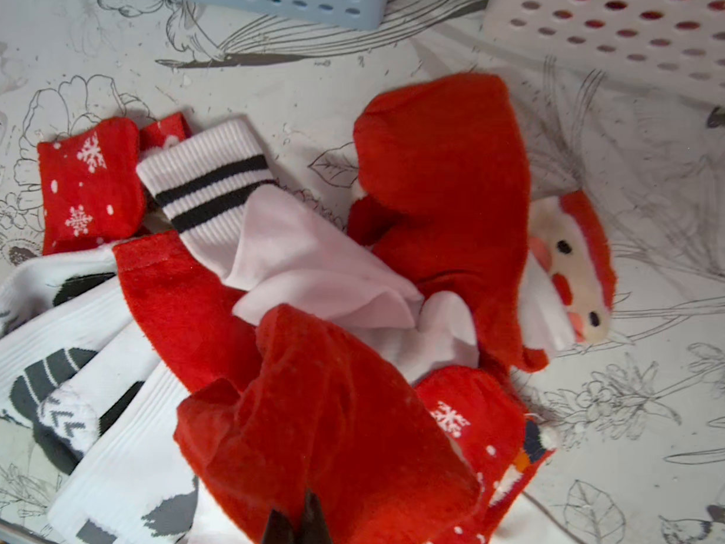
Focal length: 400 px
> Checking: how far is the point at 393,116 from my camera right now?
23.8cm
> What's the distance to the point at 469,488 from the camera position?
10.4cm
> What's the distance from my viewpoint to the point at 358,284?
18.9cm
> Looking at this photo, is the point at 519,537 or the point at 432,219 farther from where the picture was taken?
the point at 519,537
